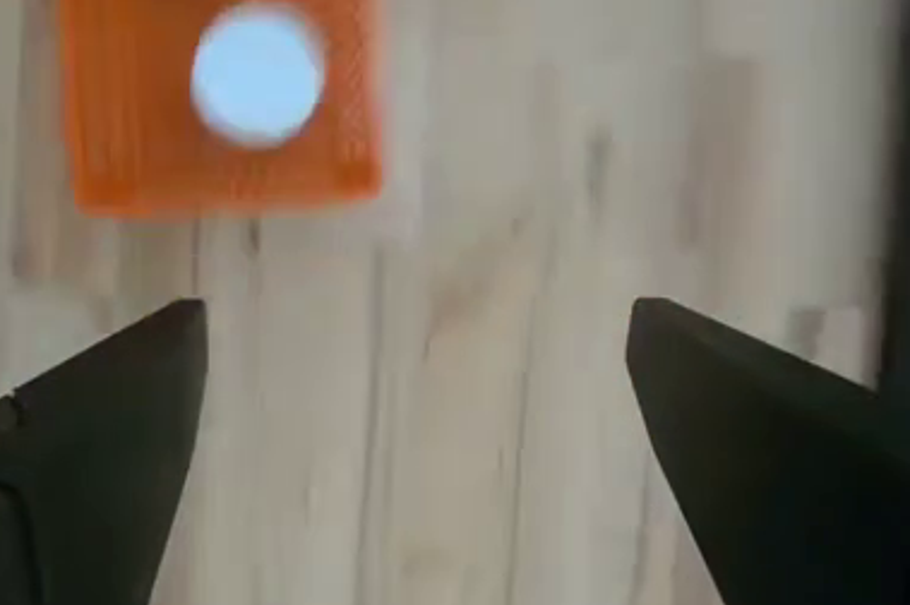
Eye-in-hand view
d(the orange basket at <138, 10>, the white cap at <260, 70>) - 6.1 cm
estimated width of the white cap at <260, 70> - 4.4 cm
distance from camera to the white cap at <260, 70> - 26.6 cm
